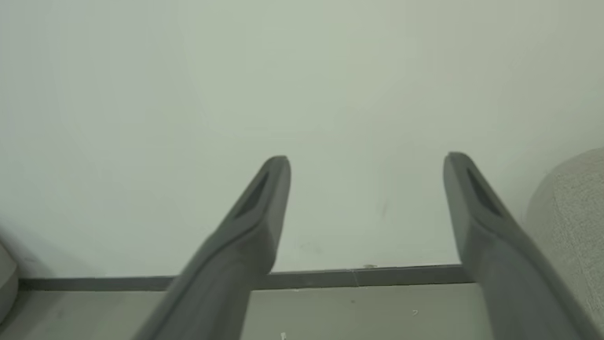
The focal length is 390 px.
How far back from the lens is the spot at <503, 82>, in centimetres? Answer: Looks like 45.9 centimetres.
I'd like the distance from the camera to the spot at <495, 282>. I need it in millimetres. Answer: Depth: 75 millimetres.
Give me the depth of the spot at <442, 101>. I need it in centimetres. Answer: 49.9 centimetres.
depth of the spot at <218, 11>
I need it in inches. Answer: The spot at <218, 11> sits about 21.0 inches away.
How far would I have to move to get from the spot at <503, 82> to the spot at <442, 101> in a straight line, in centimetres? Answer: About 7.8 centimetres apart.
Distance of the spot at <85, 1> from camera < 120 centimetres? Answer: yep
